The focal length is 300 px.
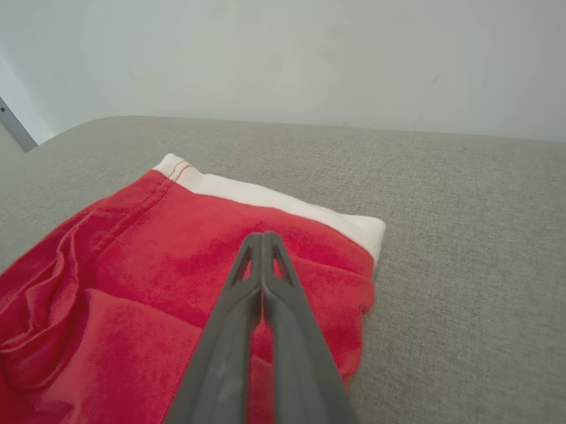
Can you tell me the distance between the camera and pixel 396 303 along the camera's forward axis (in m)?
0.151

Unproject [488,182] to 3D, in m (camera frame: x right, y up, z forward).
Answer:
(0.146, 0.021, 0.214)

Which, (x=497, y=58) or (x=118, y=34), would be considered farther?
(x=118, y=34)

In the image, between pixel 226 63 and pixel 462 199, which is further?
pixel 226 63

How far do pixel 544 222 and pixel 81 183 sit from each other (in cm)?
42.6

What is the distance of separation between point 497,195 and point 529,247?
49mm

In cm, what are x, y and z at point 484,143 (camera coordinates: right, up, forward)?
(17.4, 5.9, 26.1)

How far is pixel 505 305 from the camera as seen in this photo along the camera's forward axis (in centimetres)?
13.9

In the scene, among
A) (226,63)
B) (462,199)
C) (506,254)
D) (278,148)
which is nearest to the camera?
(506,254)

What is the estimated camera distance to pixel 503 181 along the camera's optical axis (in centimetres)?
21.2

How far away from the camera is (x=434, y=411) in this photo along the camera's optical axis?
0.112m

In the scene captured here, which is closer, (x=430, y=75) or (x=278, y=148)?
(x=278, y=148)

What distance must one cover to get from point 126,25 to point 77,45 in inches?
6.87

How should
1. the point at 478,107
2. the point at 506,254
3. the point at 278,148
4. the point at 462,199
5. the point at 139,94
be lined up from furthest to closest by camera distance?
1. the point at 139,94
2. the point at 478,107
3. the point at 278,148
4. the point at 462,199
5. the point at 506,254

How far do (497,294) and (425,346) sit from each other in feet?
0.156

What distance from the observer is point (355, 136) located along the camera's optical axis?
0.312 metres

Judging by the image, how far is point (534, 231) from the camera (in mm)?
172

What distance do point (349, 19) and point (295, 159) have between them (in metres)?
0.242

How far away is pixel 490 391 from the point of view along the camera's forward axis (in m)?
0.114

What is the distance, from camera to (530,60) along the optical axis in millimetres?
342

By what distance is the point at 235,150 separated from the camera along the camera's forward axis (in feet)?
1.090

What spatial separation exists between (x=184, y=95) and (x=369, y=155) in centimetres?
45.8

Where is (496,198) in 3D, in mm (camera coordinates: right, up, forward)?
(142, 9, 199)
